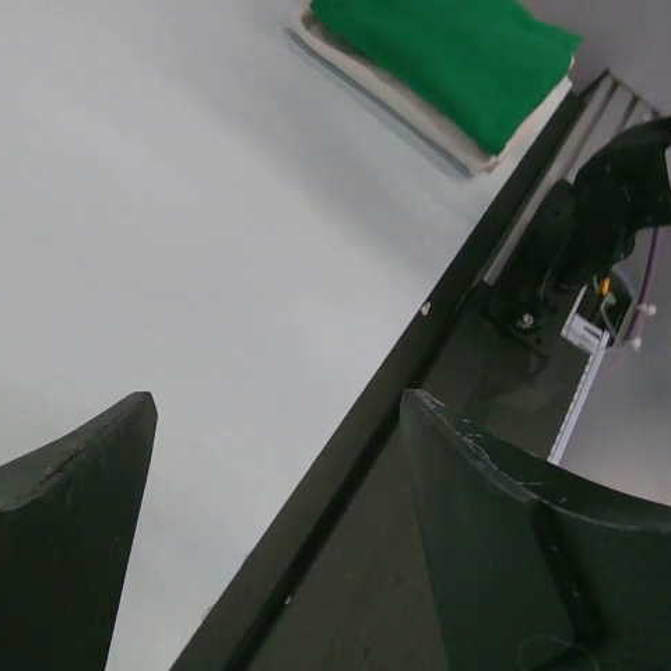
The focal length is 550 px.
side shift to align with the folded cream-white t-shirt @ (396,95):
11.0 cm right.
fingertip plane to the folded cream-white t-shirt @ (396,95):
41.4 cm.
